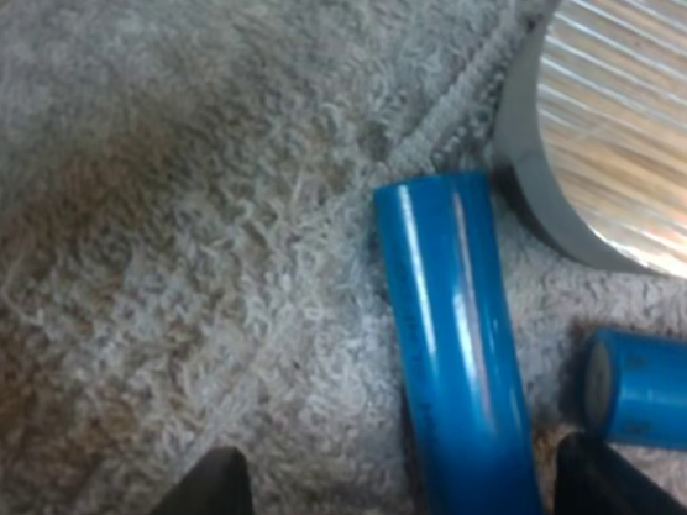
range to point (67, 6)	117 mm
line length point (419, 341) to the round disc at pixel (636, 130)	42 mm
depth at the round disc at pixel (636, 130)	101 mm
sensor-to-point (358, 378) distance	122 mm
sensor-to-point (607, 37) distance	100 mm
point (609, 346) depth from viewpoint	116 mm
